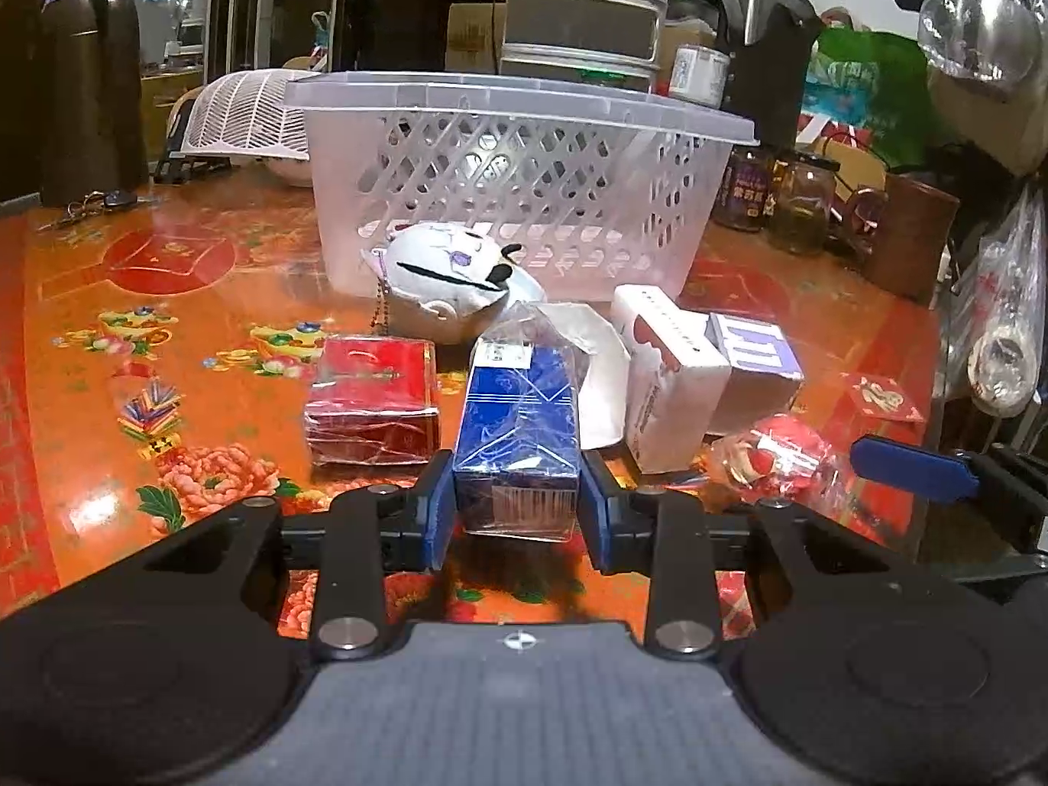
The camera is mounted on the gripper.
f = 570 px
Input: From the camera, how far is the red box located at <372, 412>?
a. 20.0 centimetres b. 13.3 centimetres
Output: a
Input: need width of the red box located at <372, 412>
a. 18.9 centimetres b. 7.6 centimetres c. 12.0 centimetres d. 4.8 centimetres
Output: d
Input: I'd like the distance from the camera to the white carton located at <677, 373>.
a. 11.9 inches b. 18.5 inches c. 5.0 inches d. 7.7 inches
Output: d
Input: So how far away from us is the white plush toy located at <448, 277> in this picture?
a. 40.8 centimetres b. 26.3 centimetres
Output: b
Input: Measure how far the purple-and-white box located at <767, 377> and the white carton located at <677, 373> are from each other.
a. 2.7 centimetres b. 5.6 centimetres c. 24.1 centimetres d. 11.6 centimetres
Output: b
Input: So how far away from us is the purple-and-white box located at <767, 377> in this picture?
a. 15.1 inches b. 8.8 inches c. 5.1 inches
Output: b
